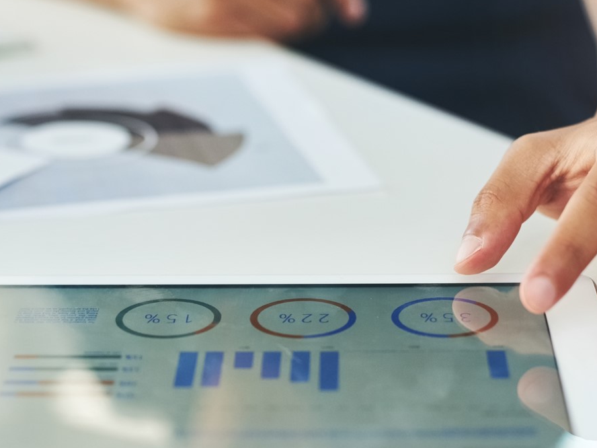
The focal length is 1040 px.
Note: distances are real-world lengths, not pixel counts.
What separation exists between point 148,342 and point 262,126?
309 millimetres

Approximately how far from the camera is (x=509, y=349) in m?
0.38

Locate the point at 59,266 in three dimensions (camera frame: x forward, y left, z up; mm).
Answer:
(473, 110, -20)

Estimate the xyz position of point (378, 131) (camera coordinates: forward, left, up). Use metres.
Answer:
(0.66, -0.05, 0.06)

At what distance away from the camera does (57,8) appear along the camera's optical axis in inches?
39.5

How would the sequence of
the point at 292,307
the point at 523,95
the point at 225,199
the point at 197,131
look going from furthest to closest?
the point at 523,95, the point at 197,131, the point at 225,199, the point at 292,307

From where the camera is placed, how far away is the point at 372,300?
0.42 metres

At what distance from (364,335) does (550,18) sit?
0.78 m

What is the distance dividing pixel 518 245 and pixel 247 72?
14.3 inches

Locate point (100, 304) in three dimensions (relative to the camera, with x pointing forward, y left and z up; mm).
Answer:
(416, 80, -32)

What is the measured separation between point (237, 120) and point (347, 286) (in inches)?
10.9

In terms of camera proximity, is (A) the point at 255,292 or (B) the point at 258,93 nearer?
(A) the point at 255,292

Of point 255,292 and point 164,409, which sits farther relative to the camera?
point 255,292

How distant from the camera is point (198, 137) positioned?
2.13ft

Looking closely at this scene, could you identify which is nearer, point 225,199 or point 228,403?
point 228,403

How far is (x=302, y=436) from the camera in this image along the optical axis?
33 cm

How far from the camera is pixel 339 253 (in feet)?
1.59

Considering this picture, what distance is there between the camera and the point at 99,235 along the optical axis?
0.51 meters

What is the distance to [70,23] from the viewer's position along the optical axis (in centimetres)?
95

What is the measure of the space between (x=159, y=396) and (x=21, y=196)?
9.4 inches

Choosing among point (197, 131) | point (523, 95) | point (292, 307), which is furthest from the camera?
point (523, 95)

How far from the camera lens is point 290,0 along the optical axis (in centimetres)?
93

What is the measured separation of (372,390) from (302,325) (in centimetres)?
5
